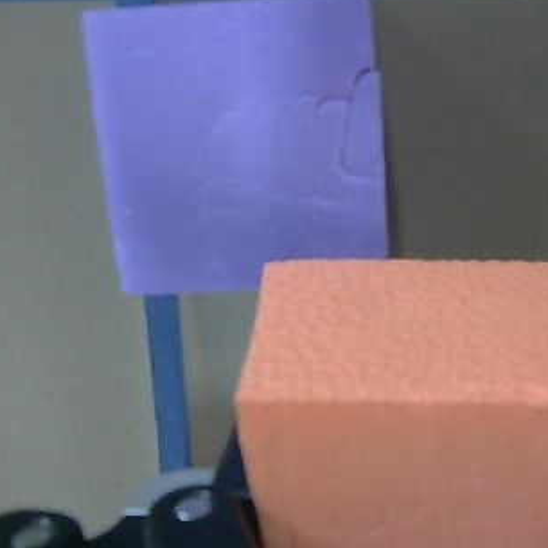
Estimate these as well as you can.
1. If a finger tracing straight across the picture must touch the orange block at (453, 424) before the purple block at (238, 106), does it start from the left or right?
Right
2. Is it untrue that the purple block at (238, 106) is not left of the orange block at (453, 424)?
Yes
